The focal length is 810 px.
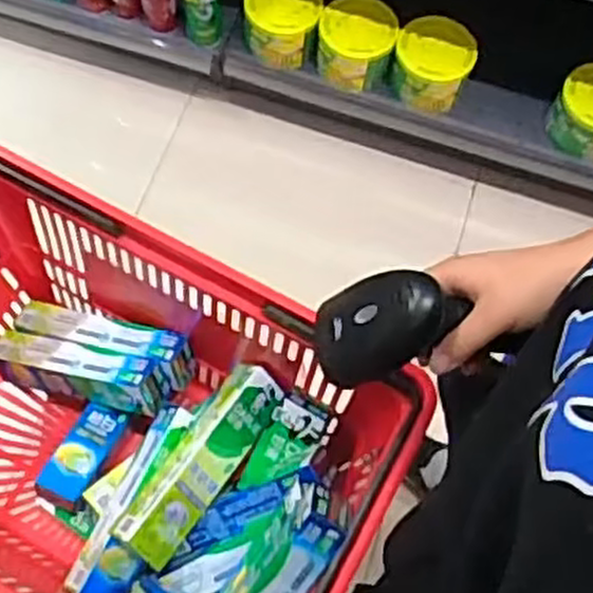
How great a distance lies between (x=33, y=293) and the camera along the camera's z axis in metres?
0.86

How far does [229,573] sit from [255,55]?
3.289 ft

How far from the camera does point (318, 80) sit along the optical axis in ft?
4.74

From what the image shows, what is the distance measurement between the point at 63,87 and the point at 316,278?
64.6cm

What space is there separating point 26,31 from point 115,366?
106.7 centimetres

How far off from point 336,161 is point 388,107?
0.18 meters

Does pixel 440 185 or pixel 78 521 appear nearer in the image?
pixel 78 521

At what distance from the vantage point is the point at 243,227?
4.981ft

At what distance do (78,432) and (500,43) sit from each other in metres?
0.98

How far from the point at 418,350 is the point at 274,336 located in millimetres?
235

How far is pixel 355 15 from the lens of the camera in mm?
1409

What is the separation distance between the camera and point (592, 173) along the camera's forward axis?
4.720 ft

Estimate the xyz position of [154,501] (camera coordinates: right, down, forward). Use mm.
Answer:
(-123, 177, 694)

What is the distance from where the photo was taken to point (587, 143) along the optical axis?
139.0 cm

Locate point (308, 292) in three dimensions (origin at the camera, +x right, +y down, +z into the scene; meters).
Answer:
(0.020, -0.008, 1.485)

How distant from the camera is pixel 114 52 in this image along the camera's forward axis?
1.59m

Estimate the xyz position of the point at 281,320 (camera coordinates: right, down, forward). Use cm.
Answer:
(-1.3, 2.0, 68.3)

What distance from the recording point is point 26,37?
5.244ft

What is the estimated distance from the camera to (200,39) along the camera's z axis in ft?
4.80
